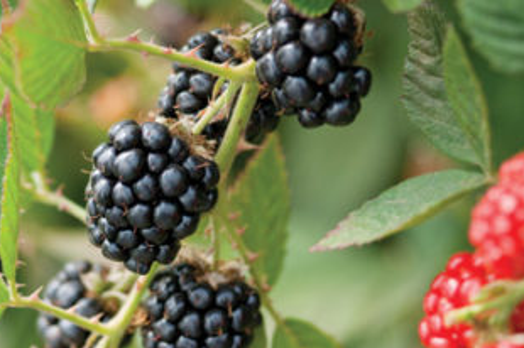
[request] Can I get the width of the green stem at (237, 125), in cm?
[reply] approximately 0.3 cm
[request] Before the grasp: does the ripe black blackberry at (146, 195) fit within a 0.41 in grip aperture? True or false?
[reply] false
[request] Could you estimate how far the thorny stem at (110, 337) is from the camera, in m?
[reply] approximately 0.253 m
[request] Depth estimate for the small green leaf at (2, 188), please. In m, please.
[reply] approximately 0.233 m
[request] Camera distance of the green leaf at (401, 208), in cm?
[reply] approximately 22.1 cm
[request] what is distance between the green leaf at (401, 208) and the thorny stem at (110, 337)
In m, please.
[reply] approximately 0.062 m
